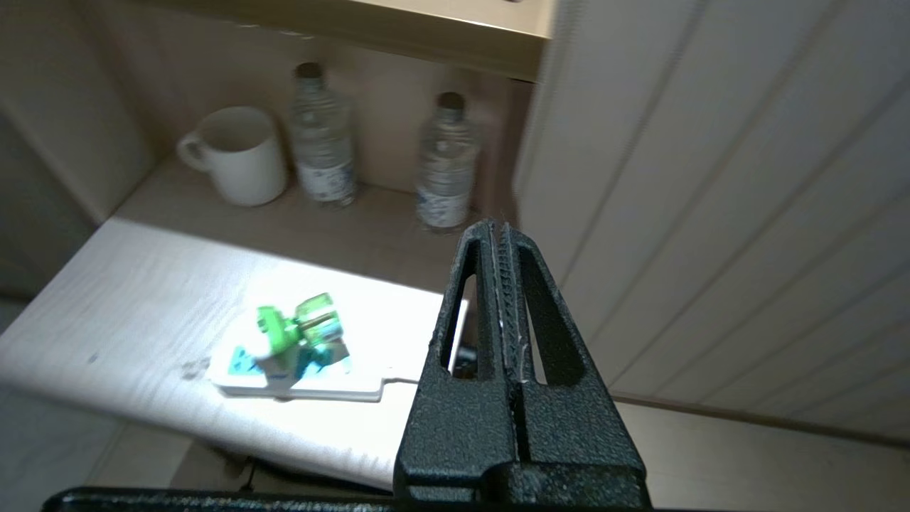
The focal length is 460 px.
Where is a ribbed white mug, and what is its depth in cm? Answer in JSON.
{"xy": [235, 130], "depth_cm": 63.2}
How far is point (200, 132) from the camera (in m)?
0.597
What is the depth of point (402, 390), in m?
0.514
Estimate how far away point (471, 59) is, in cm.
30.9
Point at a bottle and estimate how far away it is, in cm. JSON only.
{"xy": [320, 111], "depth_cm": 54.1}
